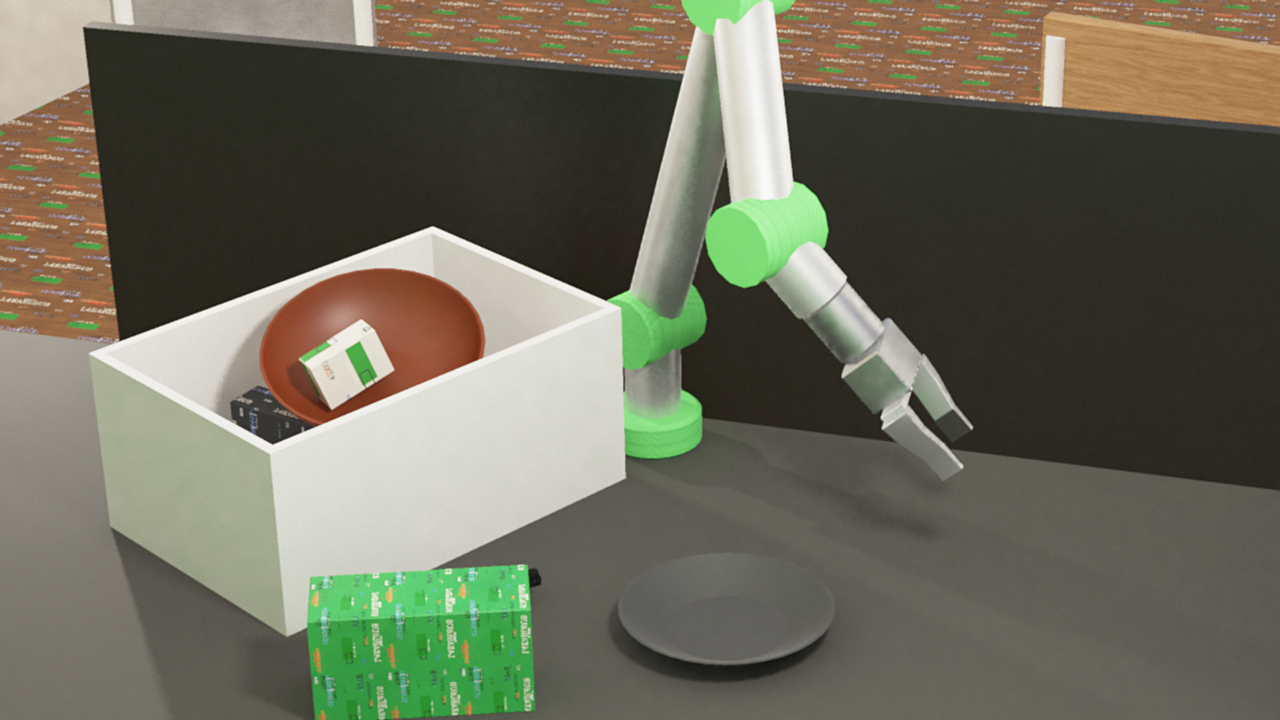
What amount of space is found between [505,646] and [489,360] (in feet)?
0.984

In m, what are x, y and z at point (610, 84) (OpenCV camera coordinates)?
(-0.030, -0.280, 2.724)

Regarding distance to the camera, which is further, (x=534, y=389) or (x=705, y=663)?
(x=534, y=389)

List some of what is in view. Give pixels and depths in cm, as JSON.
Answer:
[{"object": "bowl", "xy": [401, 320], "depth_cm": 239.1}]

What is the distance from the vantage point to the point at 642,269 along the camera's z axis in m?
2.389

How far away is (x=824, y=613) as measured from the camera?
2171 mm

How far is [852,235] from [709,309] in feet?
0.598

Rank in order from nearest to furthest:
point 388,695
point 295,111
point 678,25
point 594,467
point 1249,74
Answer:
1. point 388,695
2. point 594,467
3. point 295,111
4. point 1249,74
5. point 678,25

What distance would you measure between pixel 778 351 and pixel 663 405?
37.0 centimetres

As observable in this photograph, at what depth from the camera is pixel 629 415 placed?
8.079 feet

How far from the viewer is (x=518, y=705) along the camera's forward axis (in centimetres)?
208.6

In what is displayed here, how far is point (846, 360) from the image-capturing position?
219.0 cm

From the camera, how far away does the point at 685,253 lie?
236.4 cm

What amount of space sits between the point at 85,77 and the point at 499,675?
4.258 m

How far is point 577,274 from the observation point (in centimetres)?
283.1

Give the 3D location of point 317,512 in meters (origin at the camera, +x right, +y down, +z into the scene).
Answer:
(-0.262, 0.124, 2.176)

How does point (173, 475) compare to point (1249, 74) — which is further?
point (1249, 74)

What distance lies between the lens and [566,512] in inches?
93.42
